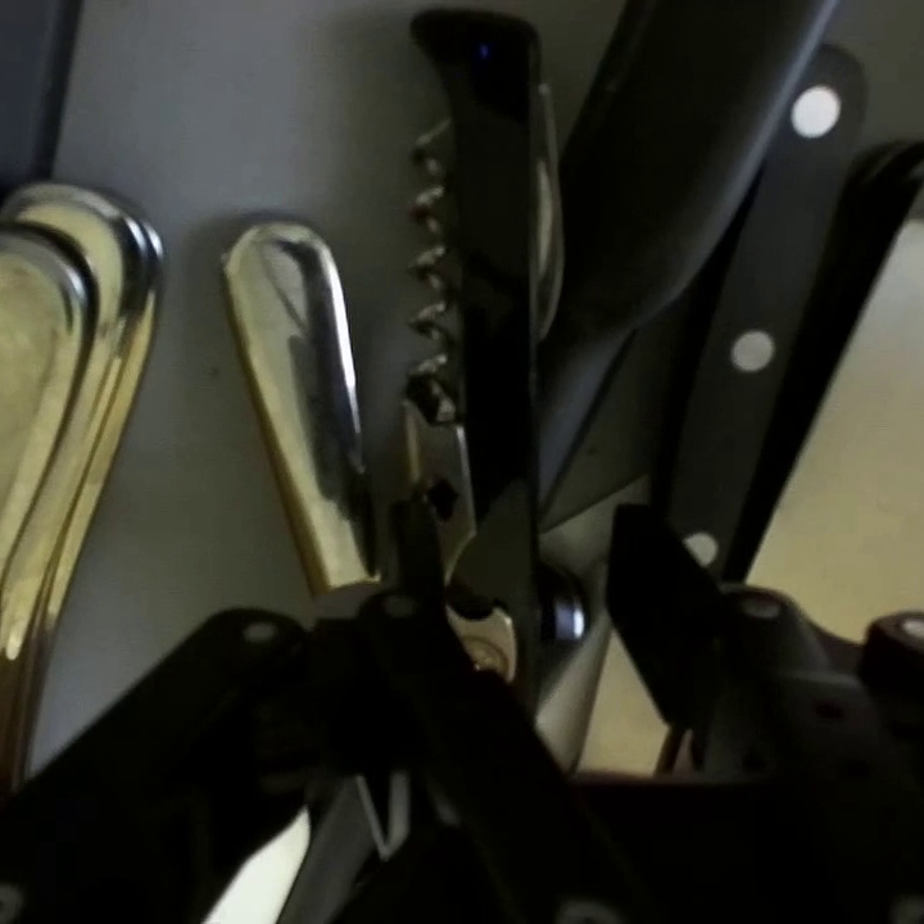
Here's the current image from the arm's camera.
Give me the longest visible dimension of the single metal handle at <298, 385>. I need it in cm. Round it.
Approximately 7 centimetres
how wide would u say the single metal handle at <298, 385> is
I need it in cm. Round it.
Approximately 2 centimetres
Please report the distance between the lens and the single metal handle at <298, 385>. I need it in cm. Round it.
Approximately 17 centimetres
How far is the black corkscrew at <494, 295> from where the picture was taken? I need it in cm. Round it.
Approximately 15 centimetres
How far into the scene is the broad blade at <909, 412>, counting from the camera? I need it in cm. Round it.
Approximately 16 centimetres
